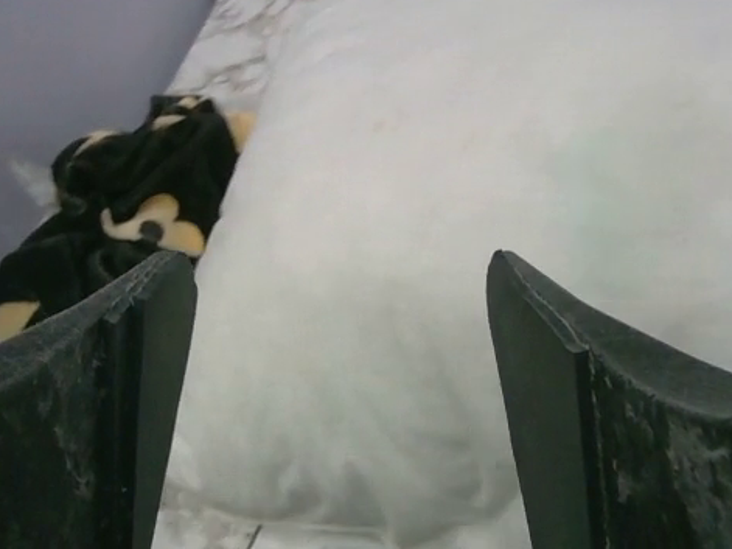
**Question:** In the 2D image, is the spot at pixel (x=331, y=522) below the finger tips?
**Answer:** Yes.

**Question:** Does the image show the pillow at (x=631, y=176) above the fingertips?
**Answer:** Yes.

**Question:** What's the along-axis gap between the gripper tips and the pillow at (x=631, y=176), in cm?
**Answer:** Approximately 8.8 cm.

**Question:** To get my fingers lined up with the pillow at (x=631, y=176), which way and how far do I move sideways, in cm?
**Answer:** Right: 11.0 cm.

